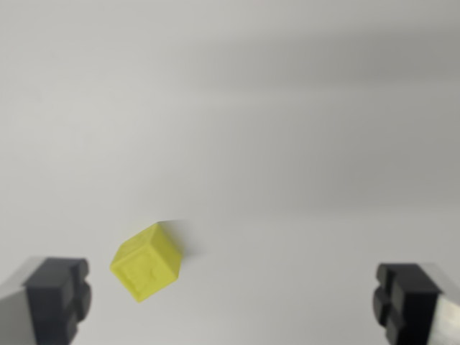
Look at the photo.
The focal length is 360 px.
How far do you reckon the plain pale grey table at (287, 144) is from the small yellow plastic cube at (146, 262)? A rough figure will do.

Close to 8 inches.

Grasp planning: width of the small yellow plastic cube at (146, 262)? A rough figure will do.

It measures about 3 inches.

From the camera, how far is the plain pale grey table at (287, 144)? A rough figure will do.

I'd say 17 inches.

